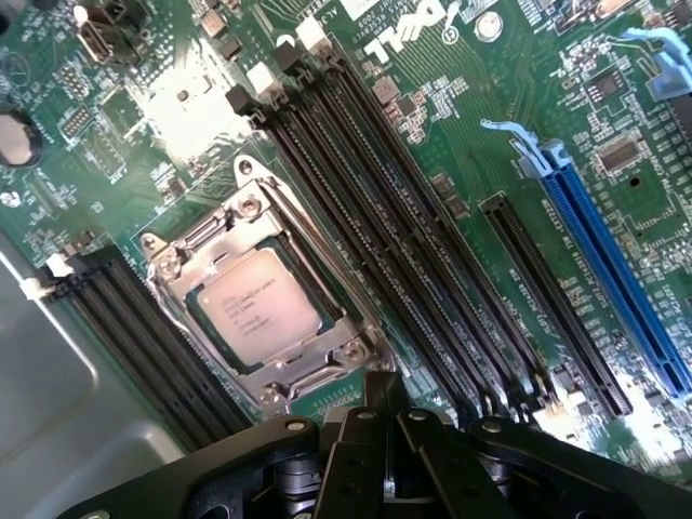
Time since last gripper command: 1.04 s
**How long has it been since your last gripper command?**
It has been 1.04 s since my last gripper command.

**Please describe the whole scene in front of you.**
I'm looking down at a computer motherboard with a processor held in a metal frame and rows of long memory slots on either side of it. More expansion slots and many small components are spread over the right side of the board. My black gripper reaches in from the bottom of the view.

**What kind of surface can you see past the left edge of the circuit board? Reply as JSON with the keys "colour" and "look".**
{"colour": "grey", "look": "smooth, with raised or pressed contours"}

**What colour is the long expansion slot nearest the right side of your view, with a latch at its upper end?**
Blue

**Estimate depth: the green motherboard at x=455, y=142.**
Roughly 14.0 cm

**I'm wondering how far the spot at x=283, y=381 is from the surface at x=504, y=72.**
Roughly 13.9 cm

